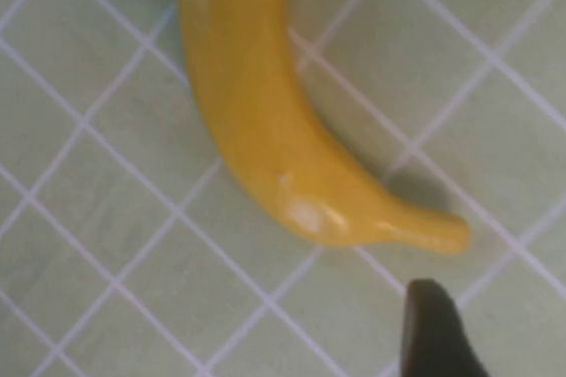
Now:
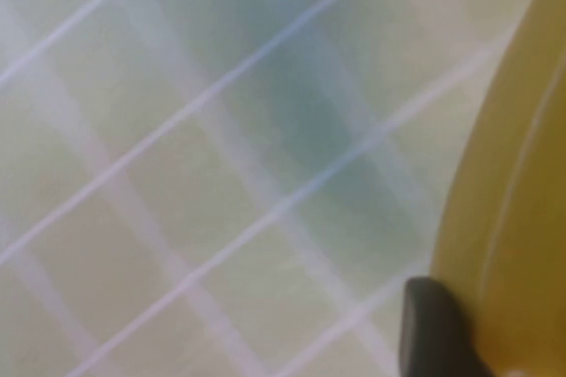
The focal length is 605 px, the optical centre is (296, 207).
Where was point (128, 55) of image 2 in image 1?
out of view
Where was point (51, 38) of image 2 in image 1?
out of view
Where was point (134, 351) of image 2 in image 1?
[115, 116]
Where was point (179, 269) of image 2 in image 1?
[138, 33]
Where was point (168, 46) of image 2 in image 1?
out of view
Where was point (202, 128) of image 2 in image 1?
out of view
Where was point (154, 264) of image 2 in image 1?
[116, 31]
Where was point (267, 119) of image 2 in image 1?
out of view
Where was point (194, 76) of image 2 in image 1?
out of view
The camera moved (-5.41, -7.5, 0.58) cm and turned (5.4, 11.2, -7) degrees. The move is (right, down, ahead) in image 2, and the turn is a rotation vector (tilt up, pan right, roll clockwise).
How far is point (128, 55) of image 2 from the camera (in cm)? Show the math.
Match in image 1: out of view, so can't triangulate
Estimated depth ≈ 20.4 cm
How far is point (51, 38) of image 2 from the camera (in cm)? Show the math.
Match in image 1: out of view, so can't triangulate
Estimated depth ≈ 20.5 cm
